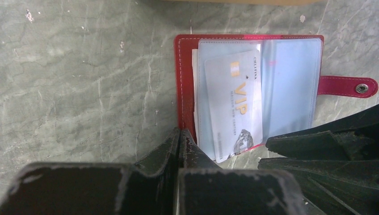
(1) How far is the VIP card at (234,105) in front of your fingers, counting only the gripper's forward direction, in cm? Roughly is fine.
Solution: 2 centimeters in the pointing direction.
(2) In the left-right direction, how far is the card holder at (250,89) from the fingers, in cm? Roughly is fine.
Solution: 6 centimeters right, more or less.
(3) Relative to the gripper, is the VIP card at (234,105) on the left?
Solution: no
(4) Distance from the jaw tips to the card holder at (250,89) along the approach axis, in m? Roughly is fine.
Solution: 0.03 meters in the pointing direction.
